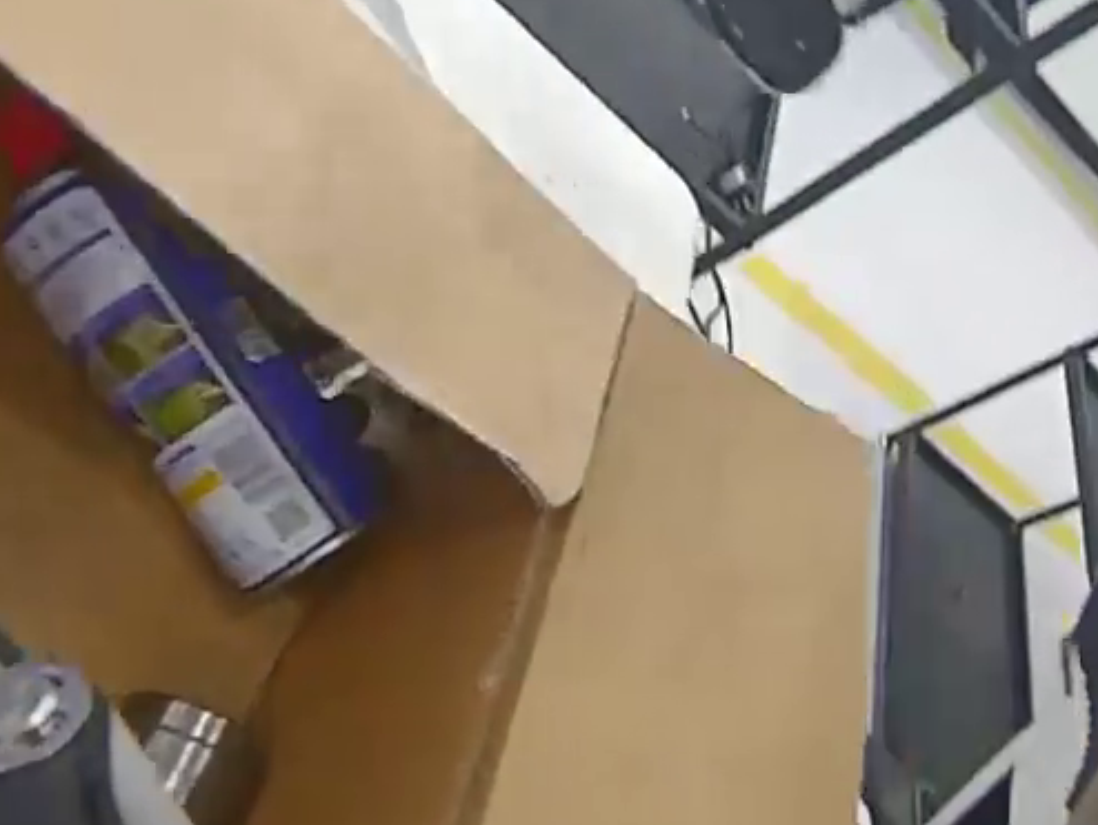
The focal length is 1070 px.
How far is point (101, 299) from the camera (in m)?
0.35
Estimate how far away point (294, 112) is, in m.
0.30
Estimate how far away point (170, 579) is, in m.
0.39
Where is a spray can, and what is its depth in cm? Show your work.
Pixel: (258, 456)
Edges: (10, 94), (335, 550)
Size in the image = √((335 - 10)² + (550 - 94)²) = 560 px
Physical size ≈ 19.8 cm
Depth = focal length · physical size / size in the image = 1070 · 19.8 / 560 = 37.8 cm
